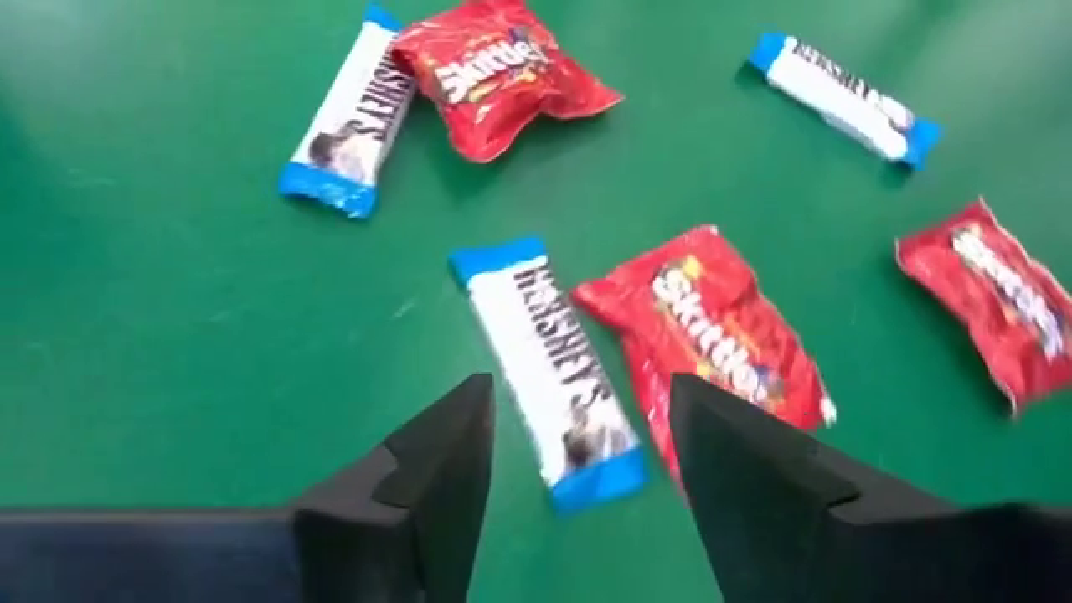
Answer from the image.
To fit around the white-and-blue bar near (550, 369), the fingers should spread 0.033 meters.
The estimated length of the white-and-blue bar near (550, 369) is 0.093 meters.
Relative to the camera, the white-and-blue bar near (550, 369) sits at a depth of 0.181 meters.
